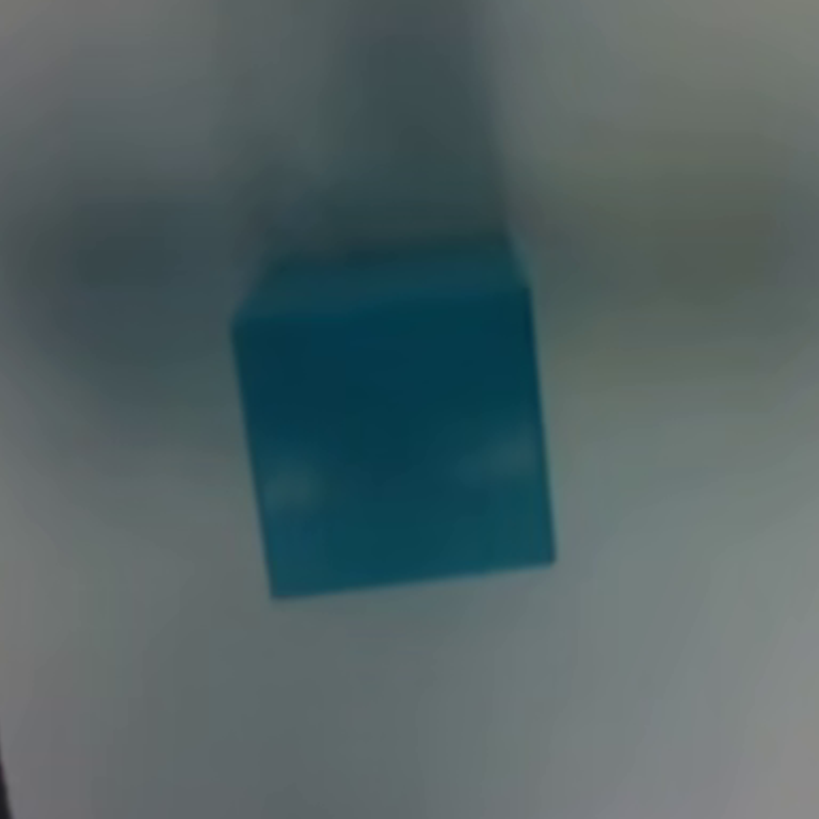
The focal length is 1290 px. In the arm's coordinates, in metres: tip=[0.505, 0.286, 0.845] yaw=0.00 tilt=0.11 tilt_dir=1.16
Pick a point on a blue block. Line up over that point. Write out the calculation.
Blue block: pixel (389, 374)
Going straight down, the gripper lands at: (499, 496)
Error right in the picture ≈ -0.015 m
Error up in the picture ≈ 0.017 m
Picture right, in the arm's axes = (cos(yaw), sin(yaw)) = (cos(0.00), sin(0.00)) = (1.000, 0.000)
Picture up, in the arm's axes = (-sin(yaw), cos(yaw)) = (0.000, 1.000)
Move = error right × picture right + error up × picture up = -0.015 × (1.000, 0.000) + 0.017 × (0.000, 1.000) = (-0.015, 0.017) m
Goal = tip + move = (0.505, 0.286) + (-0.015, 0.017) = (0.490, 0.303) m
Distance to move = √((-0.015)² + 0.017²) = 0.023 m
Lined up before moving (within 0.02 m)? 0.023 ≥ 0.02, so no
